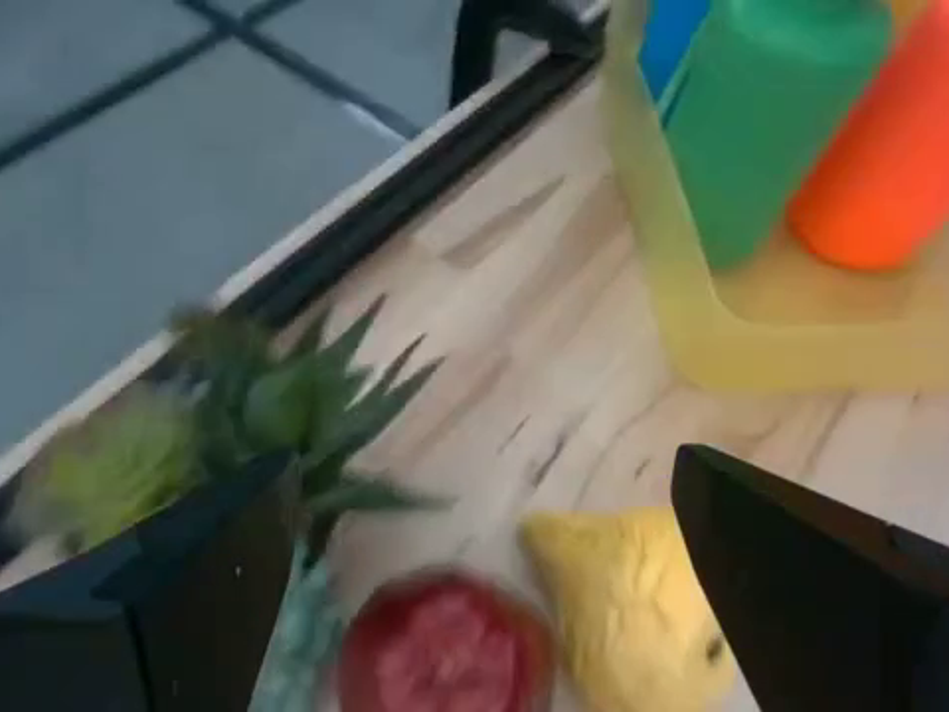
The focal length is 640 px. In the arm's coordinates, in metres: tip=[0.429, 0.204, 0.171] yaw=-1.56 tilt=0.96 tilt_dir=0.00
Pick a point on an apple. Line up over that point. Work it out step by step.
Apple: pixel (441, 643)
Going straight down, the gripper lands at: (469, 616)
Error right in the picture ≈ -0.008 m
Error up in the picture ≈ -0.008 m
Picture right, in the arm's axes = (cos(yaw), sin(yaw)) = (cos(-1.56), sin(-1.56)) = (0.011, -1.000)
Picture up, in the arm's axes = (-sin(yaw), cos(yaw)) = (1.000, 0.011)
Move = error right × picture right + error up × picture up = -0.008 × (0.011, -1.000) + (-0.008) × (1.000, 0.011) = (-0.008, 0.008) m
New position = tip + move = (0.429, 0.204) + (-0.008, 0.008) = (0.421, 0.212) m
Distance to move = √((-0.008)² + 0.008²) = 0.011 m
Lined up already (within 0.02 m)? 0.011 < 0.02, so yes
